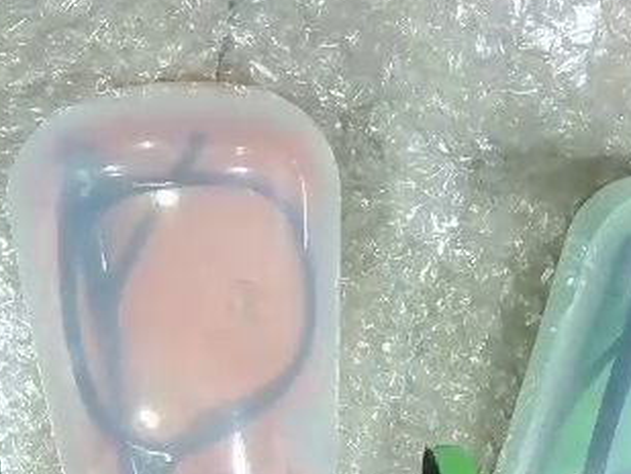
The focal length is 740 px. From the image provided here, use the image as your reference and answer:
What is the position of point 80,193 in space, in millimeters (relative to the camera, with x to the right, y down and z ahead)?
(-48, -9, 147)

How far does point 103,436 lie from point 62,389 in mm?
15

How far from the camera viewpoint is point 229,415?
16.4cm

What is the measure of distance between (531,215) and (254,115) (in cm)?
6.6

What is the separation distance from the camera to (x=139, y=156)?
145 millimetres

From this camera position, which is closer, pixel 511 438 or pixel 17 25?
pixel 17 25

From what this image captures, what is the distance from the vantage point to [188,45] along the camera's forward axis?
0.479 feet

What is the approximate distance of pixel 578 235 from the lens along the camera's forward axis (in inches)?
5.88

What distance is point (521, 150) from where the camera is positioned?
15.7 centimetres

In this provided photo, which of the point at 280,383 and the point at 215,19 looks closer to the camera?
the point at 215,19

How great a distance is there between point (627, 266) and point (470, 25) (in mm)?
59

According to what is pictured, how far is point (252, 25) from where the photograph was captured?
14.5 cm

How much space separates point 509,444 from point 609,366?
0.03 m

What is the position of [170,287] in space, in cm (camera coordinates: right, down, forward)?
(-3.1, 1.0, 15.4)

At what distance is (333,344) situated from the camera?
6.66 inches

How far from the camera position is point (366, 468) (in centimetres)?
18.3

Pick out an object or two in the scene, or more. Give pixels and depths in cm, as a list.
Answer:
- pinkish-red case (188,282): 15.4 cm
